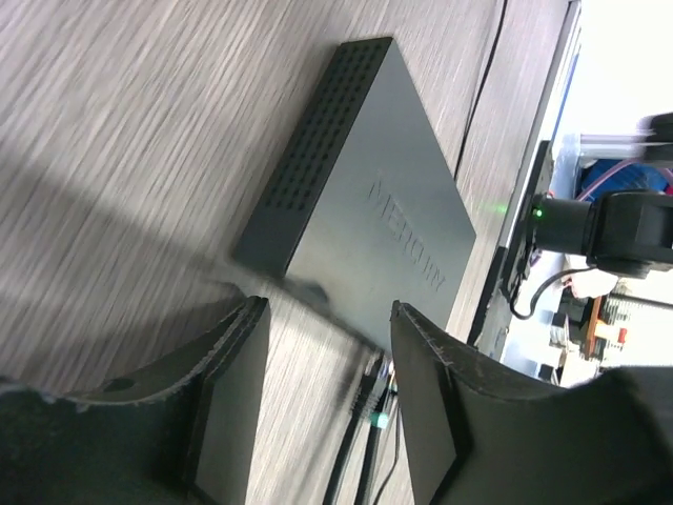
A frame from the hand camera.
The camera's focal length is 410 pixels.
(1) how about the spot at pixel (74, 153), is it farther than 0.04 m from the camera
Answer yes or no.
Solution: Yes
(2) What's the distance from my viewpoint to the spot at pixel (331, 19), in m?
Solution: About 0.160 m
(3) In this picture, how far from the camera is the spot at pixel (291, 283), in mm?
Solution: About 131 mm
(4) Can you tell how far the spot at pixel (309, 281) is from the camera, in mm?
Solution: About 137 mm
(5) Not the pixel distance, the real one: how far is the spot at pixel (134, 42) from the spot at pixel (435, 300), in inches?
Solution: About 7.4 in
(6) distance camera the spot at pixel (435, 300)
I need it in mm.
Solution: About 235 mm
